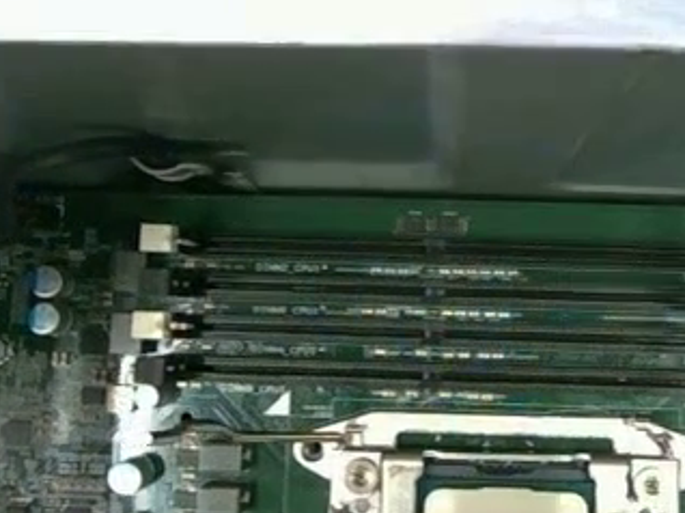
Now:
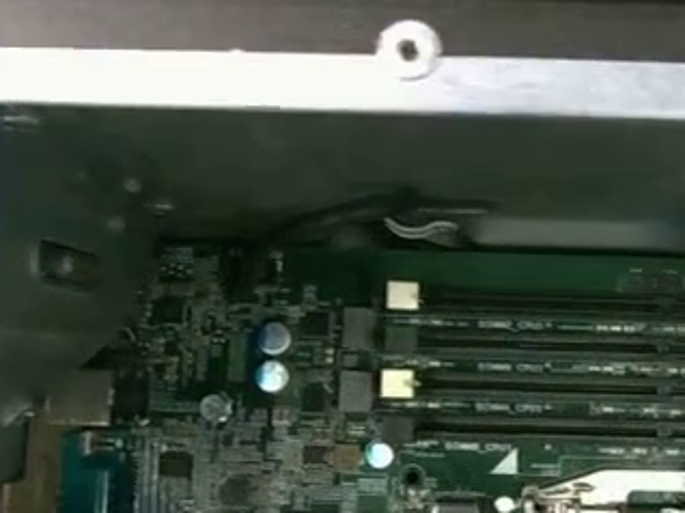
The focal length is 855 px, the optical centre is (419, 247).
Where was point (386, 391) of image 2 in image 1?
[137, 332]
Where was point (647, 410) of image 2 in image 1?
[419, 353]
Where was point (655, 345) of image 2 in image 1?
[429, 288]
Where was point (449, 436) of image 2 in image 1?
[222, 378]
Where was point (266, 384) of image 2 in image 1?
[36, 327]
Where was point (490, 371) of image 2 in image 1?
[264, 314]
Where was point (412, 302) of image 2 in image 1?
[166, 245]
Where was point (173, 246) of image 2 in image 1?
out of view
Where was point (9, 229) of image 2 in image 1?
out of view
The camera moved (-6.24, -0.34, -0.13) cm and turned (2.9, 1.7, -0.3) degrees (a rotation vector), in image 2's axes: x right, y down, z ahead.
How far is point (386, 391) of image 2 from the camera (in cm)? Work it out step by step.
Same point in image 1: (137, 332)
Lens distortion: small
Without the rotation = (137, 332) rotated by (-2.9, -1.7, 0.3) degrees = (106, 376)
Disparity in x = 106 - 386 = -280 px
Pixels from centre = 106 - 419 = -313 px
Depth = (focal length * move right - pixels from centre * move ahead) / disparity = (855 * (-6.24) - (-313) * (-0.13)) / (-280) = (-5335.2 - 40.69) / (-280) = -5375.89 / (-280) = 19.2 cm
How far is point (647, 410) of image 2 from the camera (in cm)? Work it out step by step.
Same point in image 1: (419, 353)
Lens distortion: small
Without the rotation = (419, 353) rotated by (-2.9, -1.7, 0.3) degrees = (393, 397)
Disparity in x = 393 - 647 = -254 px
Pixels from centre = 393 - 419 = -26 px
Depth = (focal length * move right - pixels from centre * move ahead) / disparity = (855 * (-6.24) - (-26) * (-0.13)) / (-254) = (-5335.2 - 3.38) / (-254) = -5338.58 / (-254) = 21.0 cm
